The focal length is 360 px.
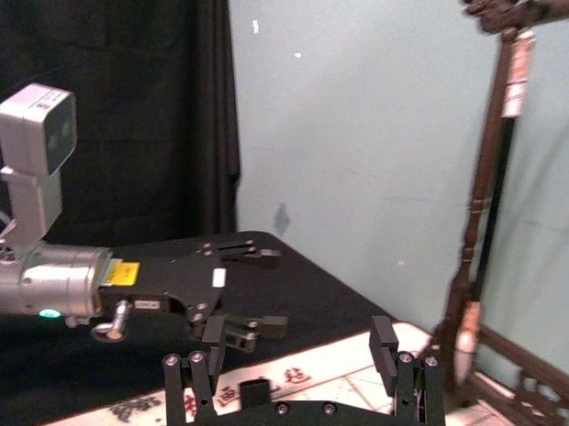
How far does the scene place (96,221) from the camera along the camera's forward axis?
81.9 centimetres

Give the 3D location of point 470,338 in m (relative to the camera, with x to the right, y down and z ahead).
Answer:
(0.141, 0.096, 0.274)

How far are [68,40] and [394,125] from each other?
66.3cm

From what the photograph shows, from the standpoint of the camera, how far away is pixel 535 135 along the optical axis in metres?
0.33

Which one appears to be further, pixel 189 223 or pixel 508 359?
pixel 189 223

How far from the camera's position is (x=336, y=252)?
2.022ft

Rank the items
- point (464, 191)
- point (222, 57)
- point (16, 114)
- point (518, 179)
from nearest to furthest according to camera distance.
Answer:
point (16, 114) → point (518, 179) → point (464, 191) → point (222, 57)

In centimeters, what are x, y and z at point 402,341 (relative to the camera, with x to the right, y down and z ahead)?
(14.3, 15.6, 43.9)

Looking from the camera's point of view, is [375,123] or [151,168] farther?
[151,168]

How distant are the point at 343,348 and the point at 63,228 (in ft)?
2.21

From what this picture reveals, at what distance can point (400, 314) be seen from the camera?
491 mm

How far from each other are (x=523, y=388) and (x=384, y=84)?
1.243ft

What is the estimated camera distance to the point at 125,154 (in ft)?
2.69

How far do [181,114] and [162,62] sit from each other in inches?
4.79

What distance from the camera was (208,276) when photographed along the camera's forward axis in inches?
11.58

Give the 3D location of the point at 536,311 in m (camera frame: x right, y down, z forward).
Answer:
(0.238, 0.094, 0.339)

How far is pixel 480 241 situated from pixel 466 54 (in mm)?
230

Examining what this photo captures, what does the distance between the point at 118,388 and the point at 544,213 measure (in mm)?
433

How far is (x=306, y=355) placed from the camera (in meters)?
0.41

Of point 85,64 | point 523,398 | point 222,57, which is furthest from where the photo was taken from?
point 222,57

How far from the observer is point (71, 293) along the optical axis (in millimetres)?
263

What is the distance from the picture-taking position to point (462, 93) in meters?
0.39

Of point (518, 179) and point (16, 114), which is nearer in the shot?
point (16, 114)
